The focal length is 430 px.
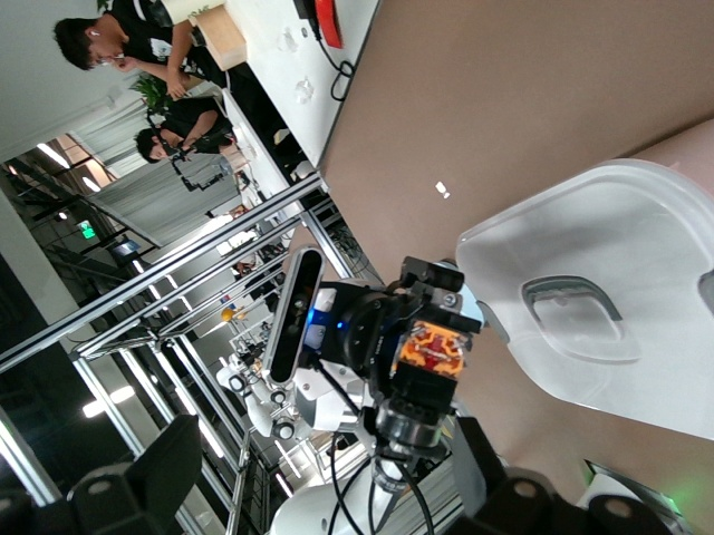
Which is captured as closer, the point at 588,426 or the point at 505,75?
the point at 505,75

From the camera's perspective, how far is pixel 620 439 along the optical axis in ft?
2.432

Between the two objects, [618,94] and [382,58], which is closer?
[618,94]

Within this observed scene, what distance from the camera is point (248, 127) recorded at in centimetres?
202.0

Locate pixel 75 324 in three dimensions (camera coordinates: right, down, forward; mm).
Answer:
(-817, 160, 1229)

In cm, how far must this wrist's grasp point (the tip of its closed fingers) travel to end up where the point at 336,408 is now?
32.7

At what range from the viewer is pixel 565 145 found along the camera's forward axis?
49.5 cm

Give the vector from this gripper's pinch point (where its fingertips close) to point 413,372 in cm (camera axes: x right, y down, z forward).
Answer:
(5.1, 1.9, 16.3)

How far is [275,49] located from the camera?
43.89 inches

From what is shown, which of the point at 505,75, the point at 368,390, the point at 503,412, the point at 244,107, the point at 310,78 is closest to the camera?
the point at 368,390

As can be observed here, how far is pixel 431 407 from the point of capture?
328 mm

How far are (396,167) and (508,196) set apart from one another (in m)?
0.314

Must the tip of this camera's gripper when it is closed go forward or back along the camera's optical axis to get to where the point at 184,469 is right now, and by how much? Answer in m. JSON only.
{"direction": "back", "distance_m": 0.028}

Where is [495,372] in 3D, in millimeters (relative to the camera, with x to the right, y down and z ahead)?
(334, 254, 1057)

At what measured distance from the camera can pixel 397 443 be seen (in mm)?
333

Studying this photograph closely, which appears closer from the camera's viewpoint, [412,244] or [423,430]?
[423,430]

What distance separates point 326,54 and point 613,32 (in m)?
0.611

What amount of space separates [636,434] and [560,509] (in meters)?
0.742

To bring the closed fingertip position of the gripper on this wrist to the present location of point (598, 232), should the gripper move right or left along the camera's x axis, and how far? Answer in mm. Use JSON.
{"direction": "right", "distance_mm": 189}

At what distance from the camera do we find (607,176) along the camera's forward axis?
29.1cm

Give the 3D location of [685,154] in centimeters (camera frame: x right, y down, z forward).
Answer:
(22.6, -8.0, 29.6)

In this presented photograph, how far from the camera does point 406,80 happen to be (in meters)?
0.692

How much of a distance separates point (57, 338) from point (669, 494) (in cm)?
146.8

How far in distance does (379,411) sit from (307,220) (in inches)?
68.60

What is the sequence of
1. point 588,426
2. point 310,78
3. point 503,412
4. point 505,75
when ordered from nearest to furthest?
point 505,75 → point 588,426 → point 310,78 → point 503,412

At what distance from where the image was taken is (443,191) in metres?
0.788

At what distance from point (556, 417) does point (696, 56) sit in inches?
30.00
